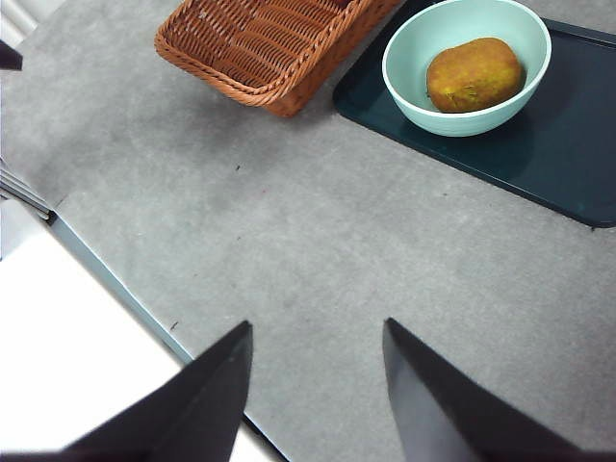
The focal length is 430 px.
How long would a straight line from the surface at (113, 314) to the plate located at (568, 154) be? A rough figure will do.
40cm

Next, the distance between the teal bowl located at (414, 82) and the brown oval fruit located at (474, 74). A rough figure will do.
6cm

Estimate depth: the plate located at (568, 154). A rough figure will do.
33cm

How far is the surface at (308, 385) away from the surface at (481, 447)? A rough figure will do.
26cm

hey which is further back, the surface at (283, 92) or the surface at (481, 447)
the surface at (283, 92)

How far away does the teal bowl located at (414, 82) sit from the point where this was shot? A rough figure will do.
38cm

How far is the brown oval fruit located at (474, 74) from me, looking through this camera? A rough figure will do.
33cm

